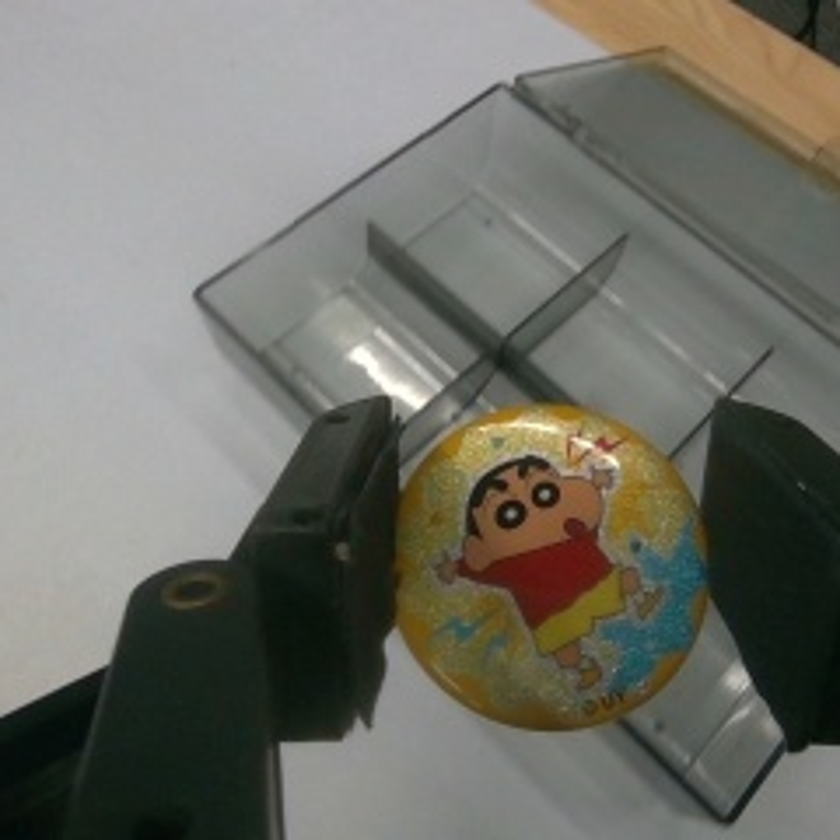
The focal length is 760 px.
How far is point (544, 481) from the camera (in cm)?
9.0
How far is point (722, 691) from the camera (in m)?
0.213
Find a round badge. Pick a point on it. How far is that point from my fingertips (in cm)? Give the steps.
Where the fingertips would meet: pixel (534, 463), depth ≈ 11.2 cm
Round badge: pixel (551, 530), depth ≈ 8.8 cm
Forward = object depth − fingertip depth = 8.8 − 11.2 = -2.4 cm
Right of the fingertips ≈ 0.0 cm
Down from the fingertips ≈ 0.6 cm
Total distance = √(forward² + right² + down²) = √((-2.4)² + 0.0² + 0.6²) = 2.5 cm
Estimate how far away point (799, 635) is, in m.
0.073
